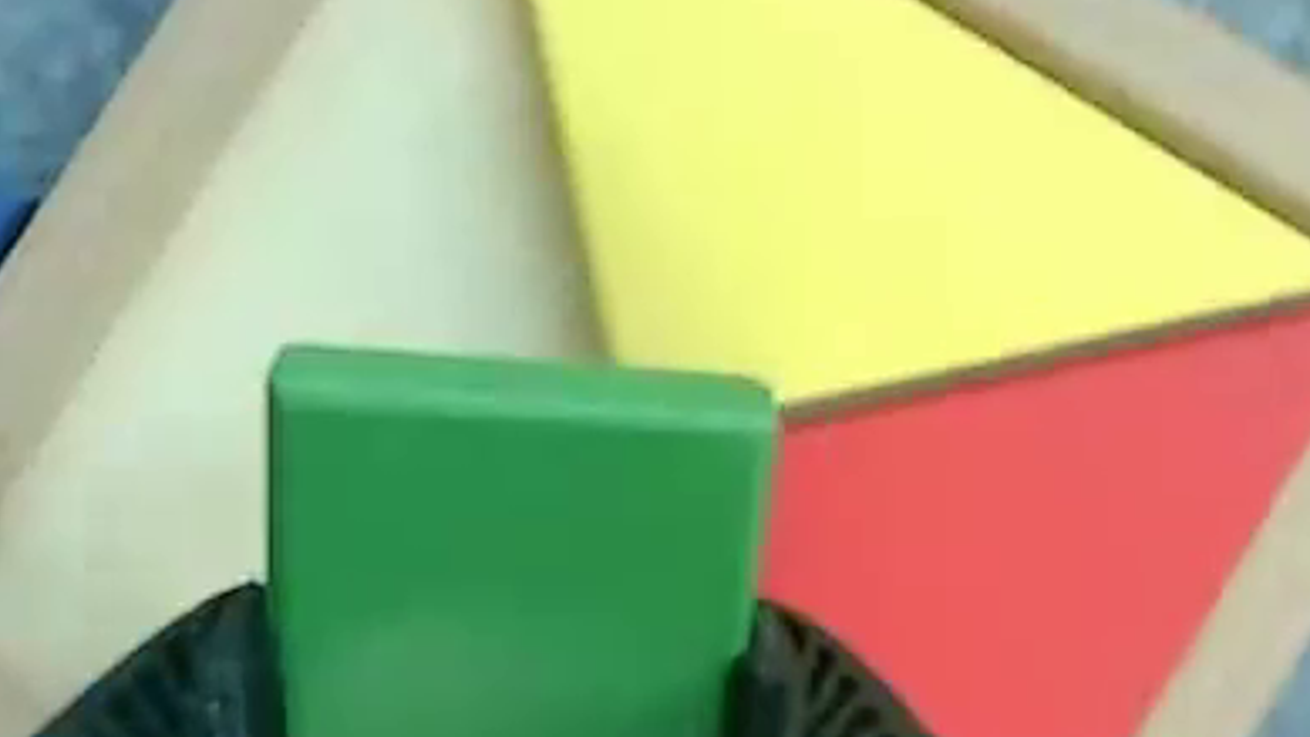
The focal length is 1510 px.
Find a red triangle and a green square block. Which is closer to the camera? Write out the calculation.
Red triangle: at (1035, 560), depth ≈ 13.9 cm
Green square block: at (520, 577), depth ≈ 10.9 cm
Comparison: 10.9 < 13.9
Answer: green square block
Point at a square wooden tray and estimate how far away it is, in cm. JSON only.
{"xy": [153, 139], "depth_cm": 14.6}
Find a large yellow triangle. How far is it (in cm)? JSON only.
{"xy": [830, 119], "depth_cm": 14.4}
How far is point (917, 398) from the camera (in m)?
0.141
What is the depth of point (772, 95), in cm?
14.5
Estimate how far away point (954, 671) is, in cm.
13.8
